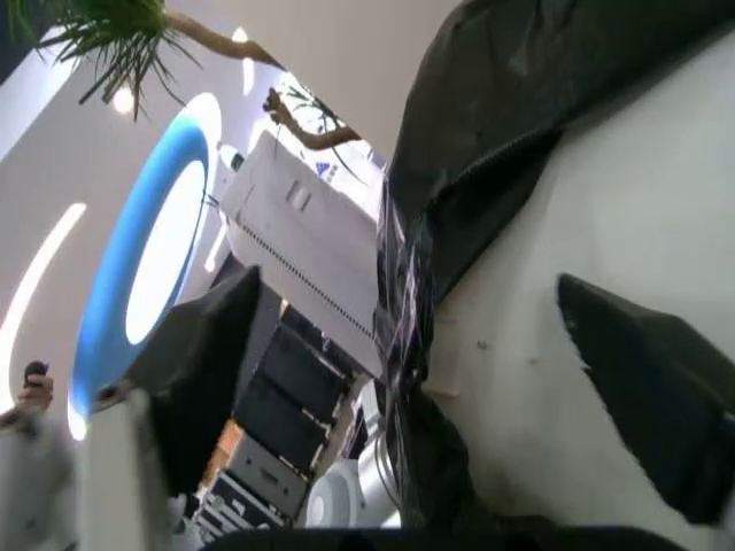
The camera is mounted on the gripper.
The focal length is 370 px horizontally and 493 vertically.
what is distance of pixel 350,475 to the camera It's 15.3 in away.
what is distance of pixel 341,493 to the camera It's 15.1 in away.
